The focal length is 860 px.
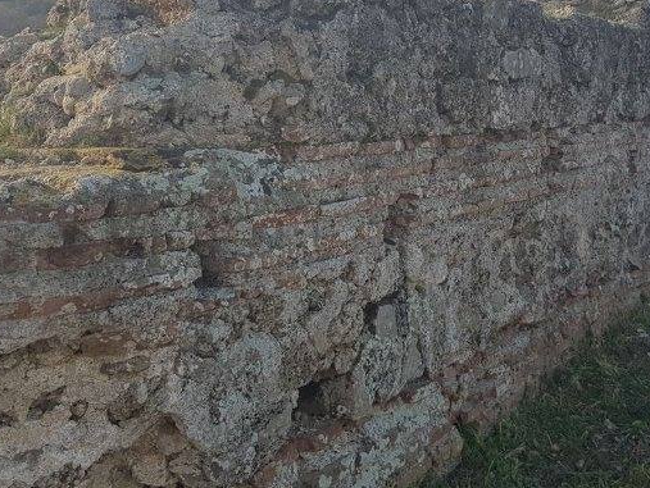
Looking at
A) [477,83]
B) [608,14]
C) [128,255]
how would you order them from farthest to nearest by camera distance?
[608,14], [477,83], [128,255]

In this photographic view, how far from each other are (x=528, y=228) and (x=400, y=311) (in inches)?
54.6

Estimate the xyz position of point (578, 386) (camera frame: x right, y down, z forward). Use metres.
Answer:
(1.52, 0.85, 5.06)

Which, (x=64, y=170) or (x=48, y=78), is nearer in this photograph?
(x=64, y=170)

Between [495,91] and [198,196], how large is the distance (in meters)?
2.18

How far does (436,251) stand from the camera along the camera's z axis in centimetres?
423

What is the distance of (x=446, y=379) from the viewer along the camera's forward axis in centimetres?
429

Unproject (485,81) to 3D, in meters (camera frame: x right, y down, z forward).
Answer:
(0.87, -0.89, 4.57)

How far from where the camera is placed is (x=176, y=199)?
3.01 metres

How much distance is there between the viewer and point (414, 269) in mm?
4055

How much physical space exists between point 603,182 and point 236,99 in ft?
10.9

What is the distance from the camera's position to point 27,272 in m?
2.73

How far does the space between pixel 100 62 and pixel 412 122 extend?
4.68ft

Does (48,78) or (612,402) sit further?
(612,402)

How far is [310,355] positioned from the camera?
138 inches

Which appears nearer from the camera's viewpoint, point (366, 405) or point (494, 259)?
point (366, 405)

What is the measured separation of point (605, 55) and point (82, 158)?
3.97m

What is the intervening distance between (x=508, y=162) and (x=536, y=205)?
414 mm

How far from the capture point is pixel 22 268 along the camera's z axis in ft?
8.96

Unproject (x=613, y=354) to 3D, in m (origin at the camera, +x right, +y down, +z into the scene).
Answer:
(1.90, 0.73, 5.54)

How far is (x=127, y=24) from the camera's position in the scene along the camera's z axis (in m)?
3.59

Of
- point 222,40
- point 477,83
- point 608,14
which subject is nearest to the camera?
point 222,40

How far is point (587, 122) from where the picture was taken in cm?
561
